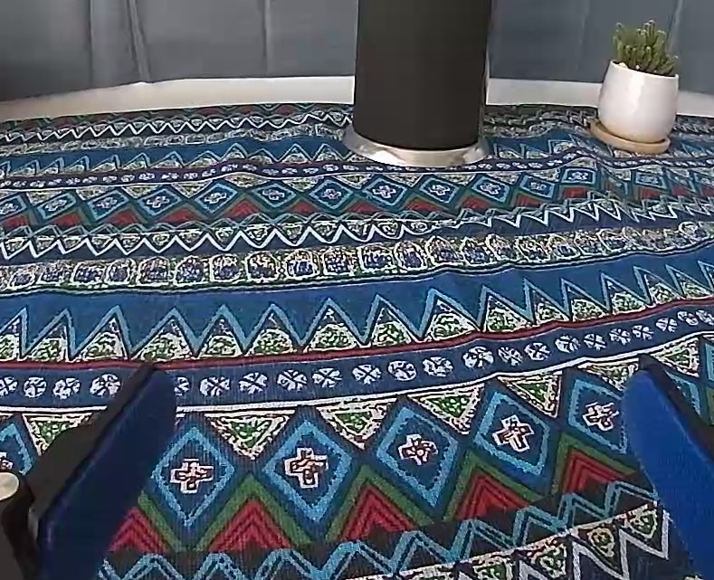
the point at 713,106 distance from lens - 69.7 centimetres
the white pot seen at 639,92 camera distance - 43.8 centimetres
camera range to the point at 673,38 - 63.2 centimetres
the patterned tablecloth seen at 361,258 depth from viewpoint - 28.3 centimetres
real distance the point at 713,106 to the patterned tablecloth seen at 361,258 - 73.0 centimetres
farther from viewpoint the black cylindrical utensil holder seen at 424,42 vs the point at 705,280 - The black cylindrical utensil holder seen at 424,42
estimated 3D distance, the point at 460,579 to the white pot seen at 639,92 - 45.5 centimetres
